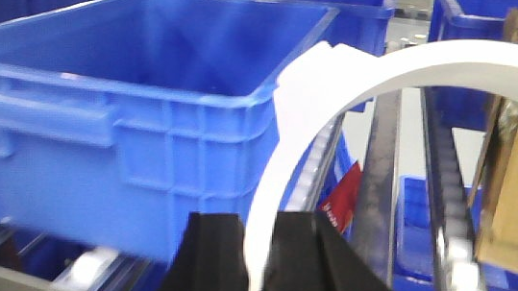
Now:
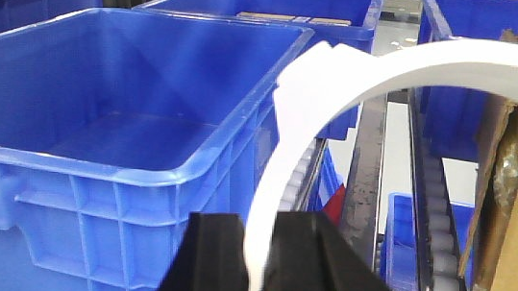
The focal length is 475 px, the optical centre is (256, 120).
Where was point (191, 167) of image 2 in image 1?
[258, 95]
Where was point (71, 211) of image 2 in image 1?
[160, 133]
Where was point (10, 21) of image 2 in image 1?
[57, 3]
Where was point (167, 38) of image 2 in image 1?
[203, 18]
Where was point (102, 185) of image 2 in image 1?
[186, 110]
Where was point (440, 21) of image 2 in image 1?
[452, 3]
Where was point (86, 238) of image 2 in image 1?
[171, 154]
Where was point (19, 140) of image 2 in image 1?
hidden
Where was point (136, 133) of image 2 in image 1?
hidden
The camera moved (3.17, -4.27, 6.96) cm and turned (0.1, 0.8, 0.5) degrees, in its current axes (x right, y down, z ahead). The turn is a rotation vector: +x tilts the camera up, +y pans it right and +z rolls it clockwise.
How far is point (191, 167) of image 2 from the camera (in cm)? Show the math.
Same point in image 1: (258, 95)
Lens distortion: small
Corrected for the turn = (258, 95) rotated by (-0.1, -0.8, -0.5) degrees = (251, 96)
Shift in y = 96 − 167 = -71 px
Pixels from centre = 96 − 120 = -24 px
Depth = (focal length × move down − pixels from centre × move ahead) ÷ shift = (475 × (-4.27) − (-24) × 6.96) ÷ (-71) = (-2028.25 − (-167.04)) ÷ (-71) = -1861.21 ÷ (-71) = 26.2 cm
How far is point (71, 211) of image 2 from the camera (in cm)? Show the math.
Same point in image 1: (160, 133)
Lens distortion: small
Corrected for the turn = (160, 133) rotated by (-0.1, -0.8, -0.5) degrees = (153, 135)
Shift in x = 153 − 71 = 82 px
Pixels from centre = 153 − 256 = -103 px
Depth = (focal length × move right − pixels from centre × move ahead) ÷ shift = (475 × 3.17 − (-103) × 6.96) ÷ 82 = (1505.75 − (-716.88)) ÷ 82 = 2222.63 ÷ 82 = 27.1 cm
